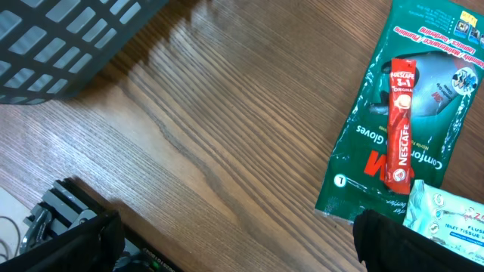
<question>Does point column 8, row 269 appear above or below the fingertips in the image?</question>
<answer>below</answer>
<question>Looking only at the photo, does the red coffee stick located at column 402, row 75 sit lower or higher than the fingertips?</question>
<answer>higher</answer>
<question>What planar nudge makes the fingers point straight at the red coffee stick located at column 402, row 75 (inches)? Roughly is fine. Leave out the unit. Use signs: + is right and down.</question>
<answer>+7, +0</answer>
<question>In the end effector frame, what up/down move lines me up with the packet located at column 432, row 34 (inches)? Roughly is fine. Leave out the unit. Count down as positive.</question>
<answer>-2</answer>
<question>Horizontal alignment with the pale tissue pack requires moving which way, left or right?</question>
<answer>right</answer>
